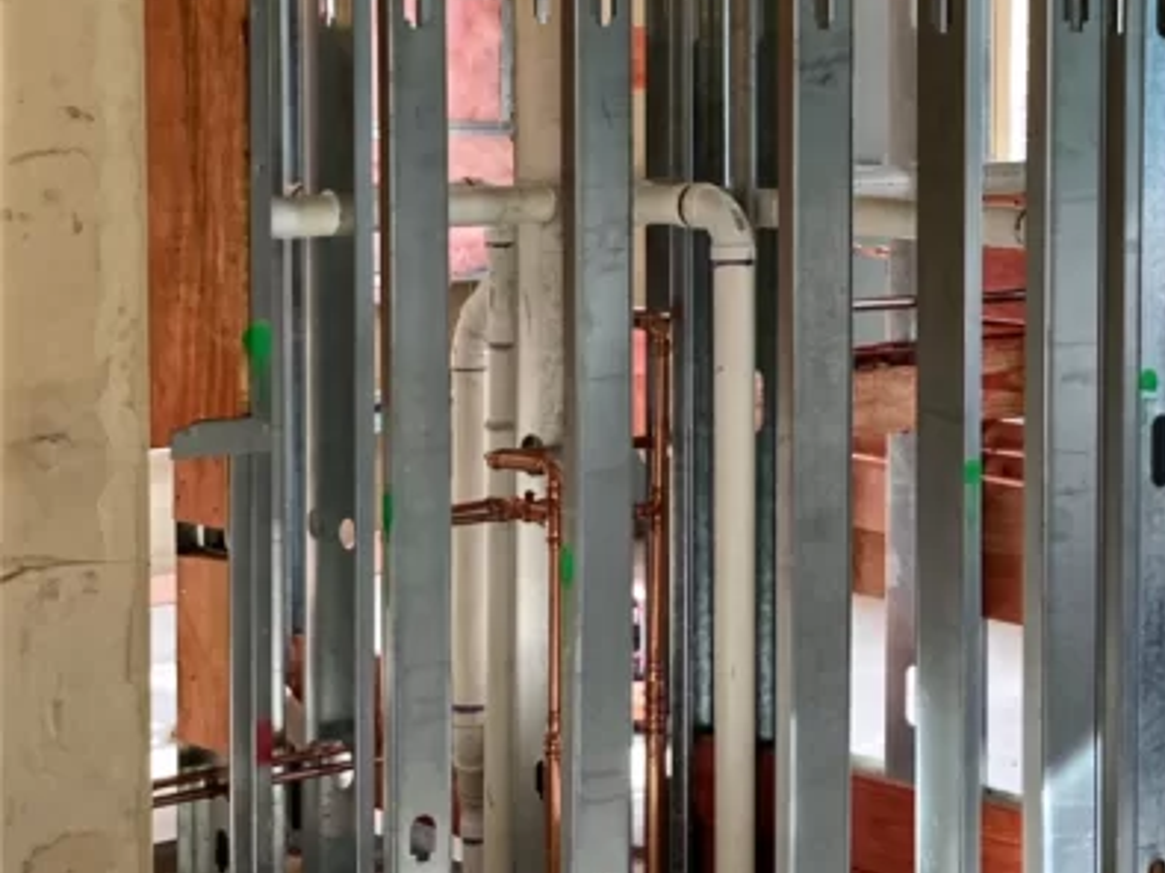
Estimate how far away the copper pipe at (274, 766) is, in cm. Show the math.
Edges: (151, 789), (353, 755)
True size ≈ 30.2 cm
Size in pixels = √((353 - 151)² + (789 - 755)²) = 205 px
Focal length ≈ 2700 px
Distance = focal length × true size / size in pixels = 2700 × 30.2 / 205 = 397.8 cm
